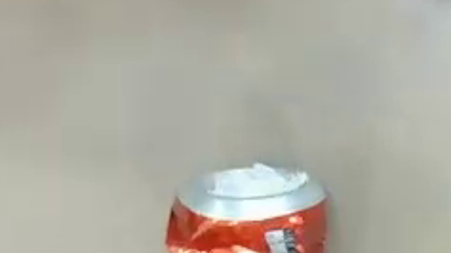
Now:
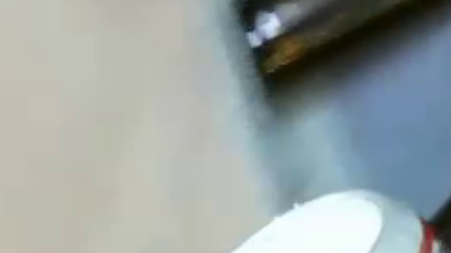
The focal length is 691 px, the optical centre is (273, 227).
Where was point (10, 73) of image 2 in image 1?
out of view
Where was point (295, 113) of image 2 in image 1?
out of view
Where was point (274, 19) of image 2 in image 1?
out of view
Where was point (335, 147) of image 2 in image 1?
out of view
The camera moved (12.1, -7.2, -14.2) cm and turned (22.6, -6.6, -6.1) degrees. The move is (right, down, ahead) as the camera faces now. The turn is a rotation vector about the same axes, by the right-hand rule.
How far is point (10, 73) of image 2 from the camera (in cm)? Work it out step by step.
Match in image 1: out of view, so can't triangulate
Estimated depth ≈ 44.0 cm
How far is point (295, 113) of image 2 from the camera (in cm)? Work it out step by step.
Match in image 1: out of view, so can't triangulate
Estimated depth ≈ 38.1 cm
